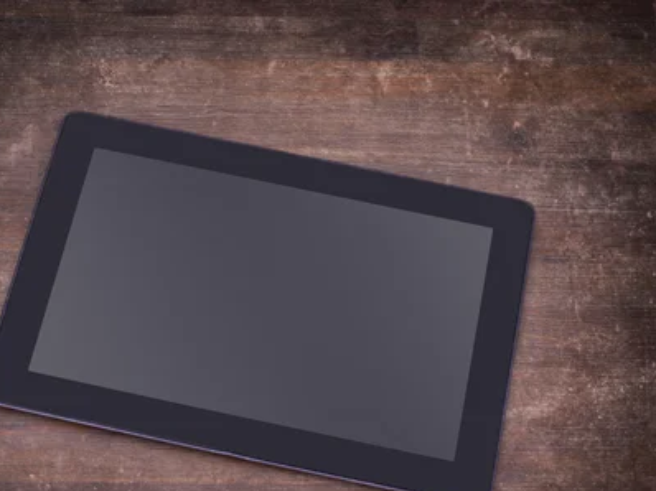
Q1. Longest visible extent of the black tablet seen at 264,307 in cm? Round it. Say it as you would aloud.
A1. twenty-six centimetres

